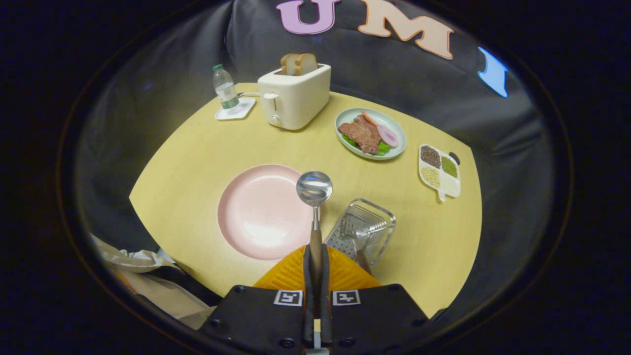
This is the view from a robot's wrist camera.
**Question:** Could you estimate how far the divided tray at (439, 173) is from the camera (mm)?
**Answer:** ~347 millimetres

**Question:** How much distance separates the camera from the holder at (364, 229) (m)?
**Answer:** ~0.294 metres

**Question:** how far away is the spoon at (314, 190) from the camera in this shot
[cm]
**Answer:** ~19.9 centimetres

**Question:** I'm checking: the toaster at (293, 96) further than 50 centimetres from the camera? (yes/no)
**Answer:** no

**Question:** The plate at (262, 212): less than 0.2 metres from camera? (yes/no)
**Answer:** no

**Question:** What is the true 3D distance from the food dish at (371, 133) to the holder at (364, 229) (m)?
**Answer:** ~0.259 metres

